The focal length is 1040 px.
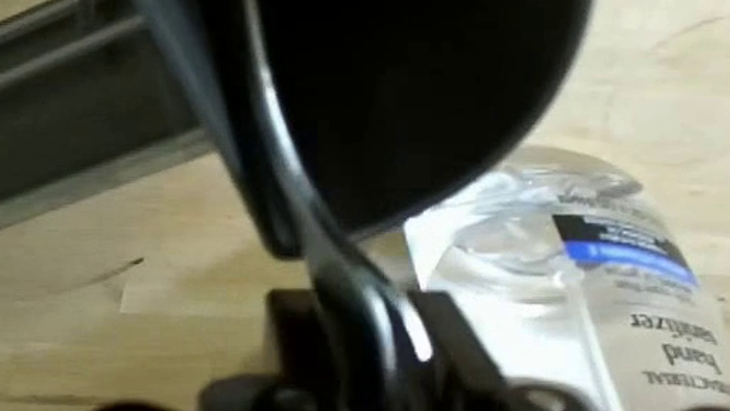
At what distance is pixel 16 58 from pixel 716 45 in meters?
0.243

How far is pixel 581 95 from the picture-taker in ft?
1.239

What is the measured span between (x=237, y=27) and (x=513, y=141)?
4.2 centimetres

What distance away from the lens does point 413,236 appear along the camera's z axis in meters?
0.390

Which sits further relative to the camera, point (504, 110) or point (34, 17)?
point (34, 17)

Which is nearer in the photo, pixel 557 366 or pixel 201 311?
pixel 557 366

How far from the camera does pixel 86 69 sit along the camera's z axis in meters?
0.217

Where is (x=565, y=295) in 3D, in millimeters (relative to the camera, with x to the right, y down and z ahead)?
(64, 30, 360)

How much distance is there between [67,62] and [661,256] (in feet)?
0.735

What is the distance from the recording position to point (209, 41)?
0.140 m

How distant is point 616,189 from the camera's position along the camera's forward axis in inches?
15.50

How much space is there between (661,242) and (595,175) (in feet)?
0.115

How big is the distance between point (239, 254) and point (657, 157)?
15.8 cm

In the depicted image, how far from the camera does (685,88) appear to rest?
38.6cm

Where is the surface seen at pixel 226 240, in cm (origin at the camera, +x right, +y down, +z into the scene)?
(-5.3, 1.4, 39.6)

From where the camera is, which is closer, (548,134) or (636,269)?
(636,269)

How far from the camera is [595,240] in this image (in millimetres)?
358

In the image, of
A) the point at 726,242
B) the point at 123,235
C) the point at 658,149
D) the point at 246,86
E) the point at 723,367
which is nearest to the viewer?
the point at 246,86

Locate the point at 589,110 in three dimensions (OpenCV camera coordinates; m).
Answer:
(0.076, -0.033, 0.385)

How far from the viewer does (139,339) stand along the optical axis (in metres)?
0.434

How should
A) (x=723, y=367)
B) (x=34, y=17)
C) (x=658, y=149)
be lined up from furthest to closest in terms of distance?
(x=658, y=149), (x=723, y=367), (x=34, y=17)

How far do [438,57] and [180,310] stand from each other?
0.289 metres

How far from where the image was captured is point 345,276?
14.9 centimetres
